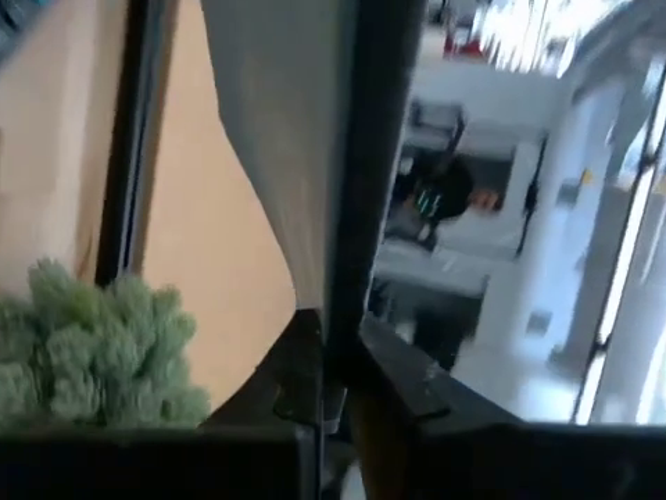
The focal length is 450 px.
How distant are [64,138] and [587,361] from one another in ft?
12.26

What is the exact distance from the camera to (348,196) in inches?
2.65

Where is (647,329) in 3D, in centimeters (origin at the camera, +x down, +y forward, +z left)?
(53.4, 321.1, -209.2)

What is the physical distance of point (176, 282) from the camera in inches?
19.97

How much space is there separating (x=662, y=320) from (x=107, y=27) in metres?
3.75

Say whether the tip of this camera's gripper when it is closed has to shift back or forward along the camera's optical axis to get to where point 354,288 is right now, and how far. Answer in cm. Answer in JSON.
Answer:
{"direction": "back", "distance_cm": 3.2}

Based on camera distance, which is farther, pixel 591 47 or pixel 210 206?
pixel 591 47

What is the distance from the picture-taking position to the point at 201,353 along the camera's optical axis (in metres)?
0.62

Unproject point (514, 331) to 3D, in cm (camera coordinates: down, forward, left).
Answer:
(59.6, 345.4, -131.8)

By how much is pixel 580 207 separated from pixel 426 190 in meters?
1.07

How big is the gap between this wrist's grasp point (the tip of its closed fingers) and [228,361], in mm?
689

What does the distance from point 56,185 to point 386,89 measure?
0.992 feet

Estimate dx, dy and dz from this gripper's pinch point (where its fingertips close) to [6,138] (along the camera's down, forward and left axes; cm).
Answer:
(-8.2, 13.2, 18.6)

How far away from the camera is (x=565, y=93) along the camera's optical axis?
11.215 feet

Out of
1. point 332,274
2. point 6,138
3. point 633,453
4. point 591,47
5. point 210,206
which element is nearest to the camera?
point 633,453

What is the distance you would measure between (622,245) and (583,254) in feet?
0.78

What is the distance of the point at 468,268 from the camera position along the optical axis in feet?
11.50

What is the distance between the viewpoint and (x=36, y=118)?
260 mm

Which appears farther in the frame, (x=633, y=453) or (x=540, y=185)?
(x=540, y=185)

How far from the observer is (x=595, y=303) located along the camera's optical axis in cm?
333.7

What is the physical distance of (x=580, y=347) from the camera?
3356mm

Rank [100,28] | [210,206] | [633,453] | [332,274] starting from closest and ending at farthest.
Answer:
[633,453], [332,274], [100,28], [210,206]

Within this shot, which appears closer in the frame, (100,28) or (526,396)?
(100,28)

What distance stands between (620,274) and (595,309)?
0.29m

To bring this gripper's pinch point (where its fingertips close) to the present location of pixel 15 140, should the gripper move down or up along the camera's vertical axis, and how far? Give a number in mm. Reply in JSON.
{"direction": "up", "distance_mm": 82}

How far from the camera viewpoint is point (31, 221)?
273mm

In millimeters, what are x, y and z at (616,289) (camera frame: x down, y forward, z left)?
(269, 3246, -1917)
